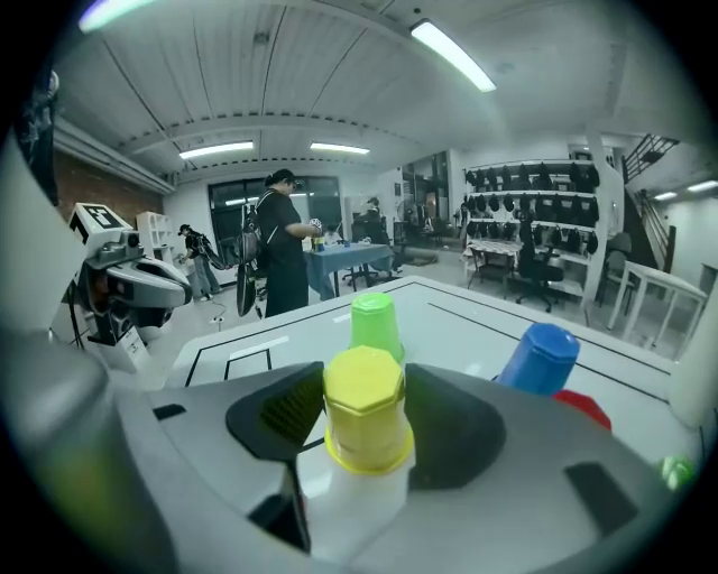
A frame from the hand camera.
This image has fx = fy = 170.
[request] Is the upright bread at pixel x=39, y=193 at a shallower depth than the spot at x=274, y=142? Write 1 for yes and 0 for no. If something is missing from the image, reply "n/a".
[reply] n/a
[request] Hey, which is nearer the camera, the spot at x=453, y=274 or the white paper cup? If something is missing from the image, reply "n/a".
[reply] n/a
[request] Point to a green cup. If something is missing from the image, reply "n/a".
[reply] x=378, y=323
